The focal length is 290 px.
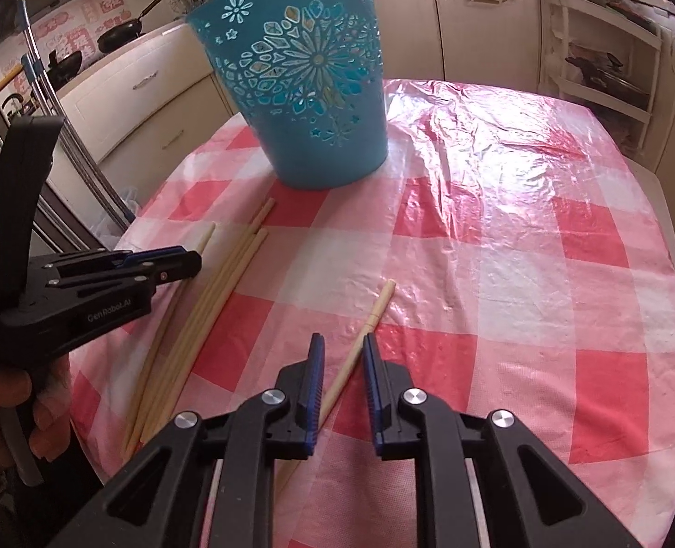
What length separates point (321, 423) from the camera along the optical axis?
113 mm

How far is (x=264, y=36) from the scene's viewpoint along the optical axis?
0.347 feet

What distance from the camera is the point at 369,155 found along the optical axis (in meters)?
0.20

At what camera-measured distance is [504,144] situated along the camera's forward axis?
19.6cm

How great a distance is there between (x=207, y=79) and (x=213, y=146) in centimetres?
124.5

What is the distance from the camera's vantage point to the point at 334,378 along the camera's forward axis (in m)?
0.13

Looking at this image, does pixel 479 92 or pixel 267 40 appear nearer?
pixel 267 40

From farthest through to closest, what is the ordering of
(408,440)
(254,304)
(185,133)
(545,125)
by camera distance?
(185,133)
(545,125)
(254,304)
(408,440)

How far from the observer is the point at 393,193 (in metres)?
0.19

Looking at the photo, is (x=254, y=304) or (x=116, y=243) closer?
(x=254, y=304)

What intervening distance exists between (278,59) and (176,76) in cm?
132.1

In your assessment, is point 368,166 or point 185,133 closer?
point 368,166

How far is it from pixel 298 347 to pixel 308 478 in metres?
0.07

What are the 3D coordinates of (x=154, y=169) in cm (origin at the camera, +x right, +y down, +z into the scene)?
(-81.7, -46.3, 101.5)

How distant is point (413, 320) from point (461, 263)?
1.69 inches

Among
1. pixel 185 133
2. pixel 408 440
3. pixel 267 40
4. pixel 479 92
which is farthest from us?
pixel 185 133

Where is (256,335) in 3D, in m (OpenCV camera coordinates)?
(-0.044, 0.034, 0.149)

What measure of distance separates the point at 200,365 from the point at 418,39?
113.4 centimetres

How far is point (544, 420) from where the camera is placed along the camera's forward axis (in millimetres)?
86

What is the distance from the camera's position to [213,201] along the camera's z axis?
0.786 feet

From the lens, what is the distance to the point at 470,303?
0.427 ft

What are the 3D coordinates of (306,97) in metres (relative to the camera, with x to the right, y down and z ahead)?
(-0.019, -0.103, 0.143)

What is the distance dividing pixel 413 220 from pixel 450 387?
102 mm
